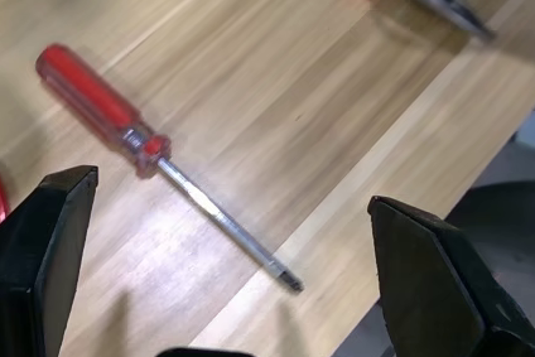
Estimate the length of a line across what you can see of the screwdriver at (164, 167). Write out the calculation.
Actual size ≈ 17.2 cm
Edges: (45, 50), (281, 282)
Size in pixels = √((281 - 45)² + (282 - 50)²) = 331 px
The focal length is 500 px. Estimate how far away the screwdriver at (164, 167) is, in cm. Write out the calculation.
Depth = focal length · actual size / size in pixels = 500 · 17.2 / 331 = 26.0 cm
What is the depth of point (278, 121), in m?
0.270
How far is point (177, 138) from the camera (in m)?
0.268
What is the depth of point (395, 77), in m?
0.276
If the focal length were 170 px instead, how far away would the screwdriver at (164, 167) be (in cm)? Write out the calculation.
Depth = focal length · actual size / size in pixels = 170 · 17.2 / 331 = 8.8 cm
